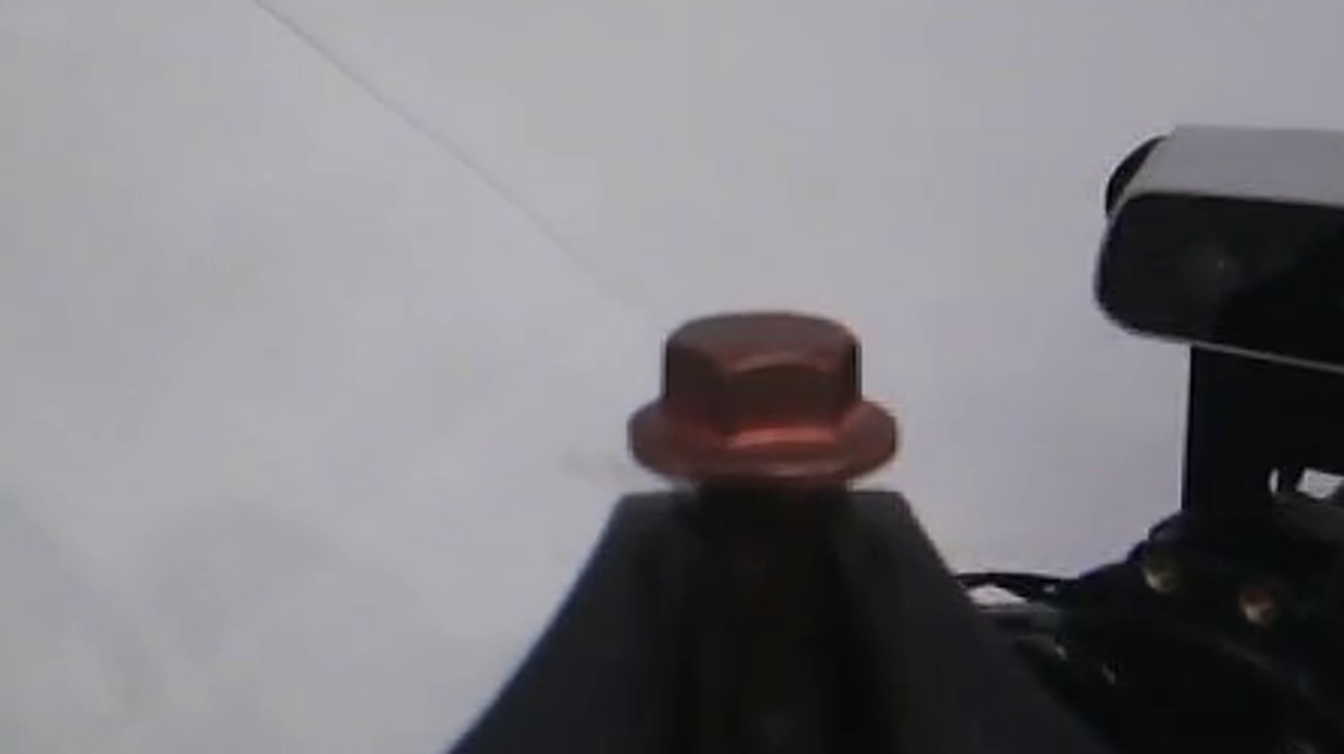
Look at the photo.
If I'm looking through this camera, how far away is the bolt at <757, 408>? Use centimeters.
Around 10.8 cm.
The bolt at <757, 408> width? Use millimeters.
17 mm or so.
